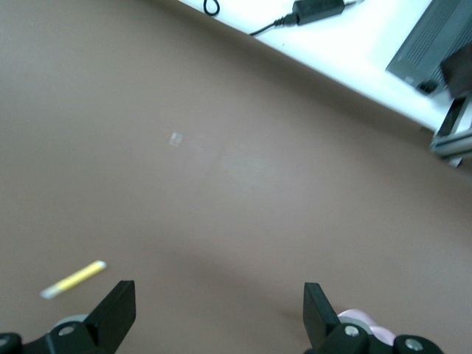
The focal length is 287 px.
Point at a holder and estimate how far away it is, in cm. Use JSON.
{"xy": [362, 318], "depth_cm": 56.9}
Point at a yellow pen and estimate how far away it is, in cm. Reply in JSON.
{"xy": [74, 279], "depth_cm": 58.0}
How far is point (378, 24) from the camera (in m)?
0.632
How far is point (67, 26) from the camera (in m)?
0.632
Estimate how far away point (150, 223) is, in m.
0.597
